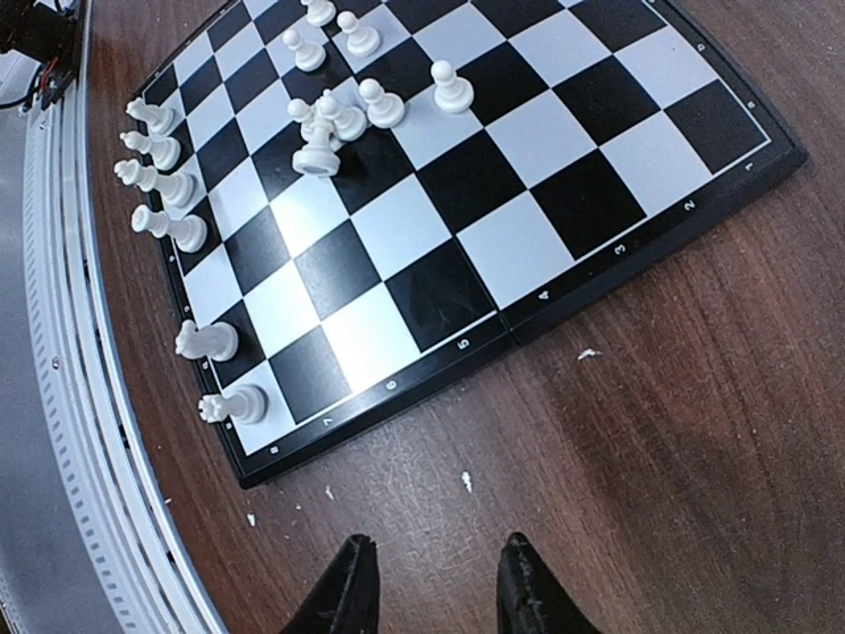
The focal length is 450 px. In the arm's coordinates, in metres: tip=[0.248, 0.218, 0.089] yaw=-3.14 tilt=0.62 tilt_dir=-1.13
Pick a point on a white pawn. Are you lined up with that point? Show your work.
White pawn: at (453, 95)
Where the gripper would land if it went straight down: (494, 478)
Error right in the image: about -0.005 m
Error up in the image: about 0.148 m
Image right, in the arm's axes = (cos(yaw), sin(yaw)) = (cos(-3.14), sin(-3.14)) = (-1.000, -0.002)
Image up, in the arm's axes = (-sin(yaw), cos(yaw)) = (0.002, -1.000)
Move = error right * image right + error up * image up = -0.005 * (-1.000, -0.002) + 0.148 * (0.002, -1.000) = (0.005, -0.148) m
Goal = tip + move = (0.248, 0.218) + (0.005, -0.148) = (0.253, 0.070) m
Length of the move = sqrt(0.005^2 + (-0.148)^2) = 0.148 m
Lined up (within 0.02 m)? 0.148 >= 0.02, so no
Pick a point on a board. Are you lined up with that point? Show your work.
Board: at (614, 135)
Where the gripper would land if it went straight down: (494, 478)
Error right in the image: about 0.054 m
Error up in the image: about 0.126 m
Image right, in the arm's axes = (cos(yaw), sin(yaw)) = (cos(-3.14), sin(-3.14)) = (-1.000, -0.002)
Image up, in the arm's axes = (-sin(yaw), cos(yaw)) = (0.002, -1.000)
Move = error right * image right + error up * image up = 0.054 * (-1.000, -0.002) + 0.126 * (0.002, -1.000) = (-0.054, -0.126) m
Goal = tip + move = (0.248, 0.218) + (-0.054, -0.126) = (0.194, 0.092) m
Length of the move = sqrt((-0.054)^2 + (-0.126)^2) = 0.137 m
Lined up (within 0.02 m)? 0.137 >= 0.02, so no
